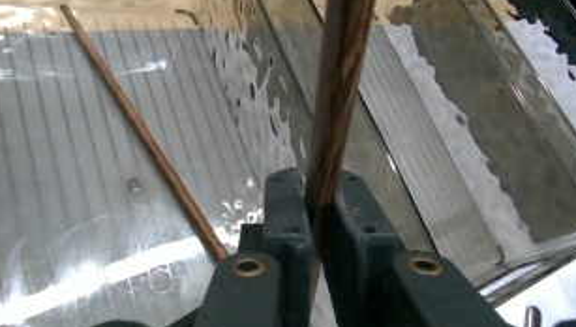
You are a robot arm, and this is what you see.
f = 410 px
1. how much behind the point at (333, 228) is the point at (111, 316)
0.096 m
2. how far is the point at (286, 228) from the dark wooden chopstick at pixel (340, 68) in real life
0.033 m
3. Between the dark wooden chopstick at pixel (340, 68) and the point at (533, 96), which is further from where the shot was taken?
the point at (533, 96)
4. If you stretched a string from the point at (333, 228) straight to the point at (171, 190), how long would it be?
0.156 m
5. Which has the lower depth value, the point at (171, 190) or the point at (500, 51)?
the point at (171, 190)
